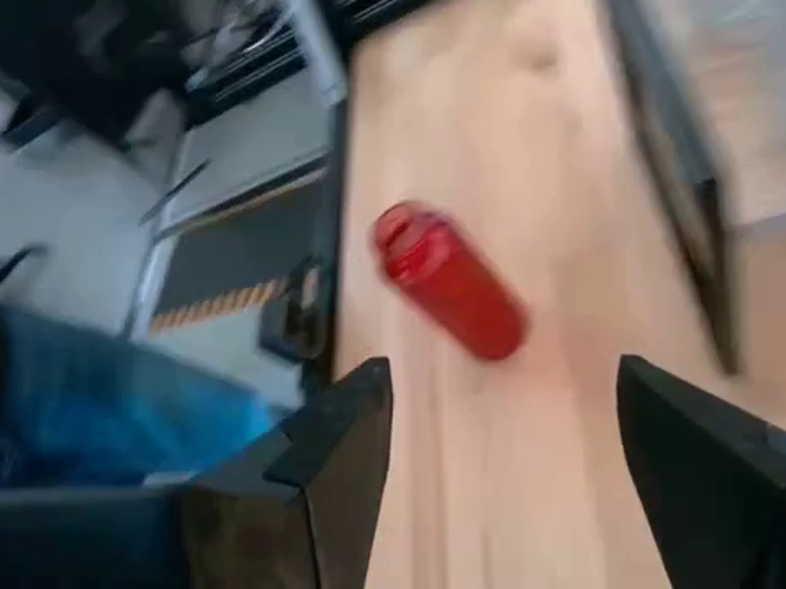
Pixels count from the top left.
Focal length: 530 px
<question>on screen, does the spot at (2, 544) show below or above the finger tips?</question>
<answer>below</answer>
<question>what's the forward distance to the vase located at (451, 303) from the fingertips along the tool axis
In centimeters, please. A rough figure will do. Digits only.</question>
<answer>20</answer>
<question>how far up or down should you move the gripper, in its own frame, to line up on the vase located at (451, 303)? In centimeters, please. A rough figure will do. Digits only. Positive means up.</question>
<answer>-6</answer>
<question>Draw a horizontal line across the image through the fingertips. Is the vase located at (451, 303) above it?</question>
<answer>yes</answer>
